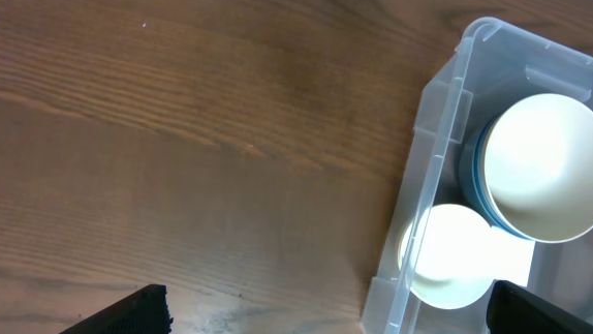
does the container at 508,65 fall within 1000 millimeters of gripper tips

Yep.

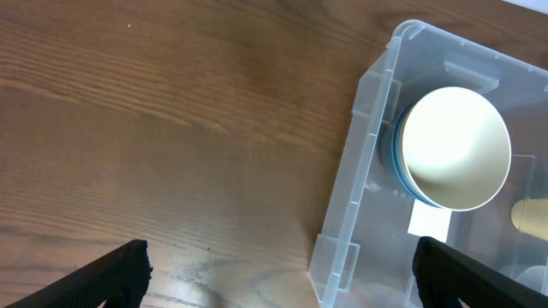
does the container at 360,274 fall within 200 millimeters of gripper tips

Nope.

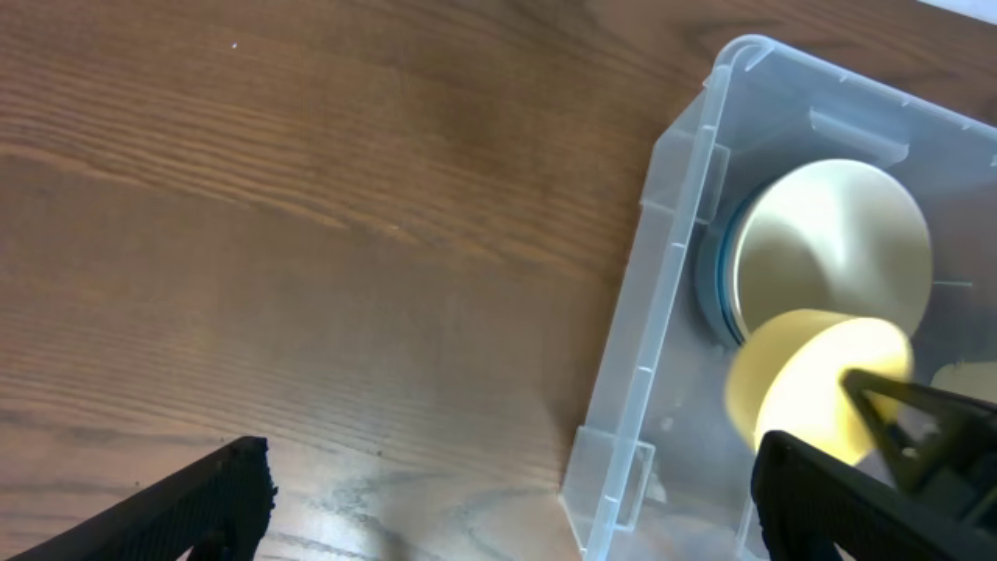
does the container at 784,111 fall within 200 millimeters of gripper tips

Nope.

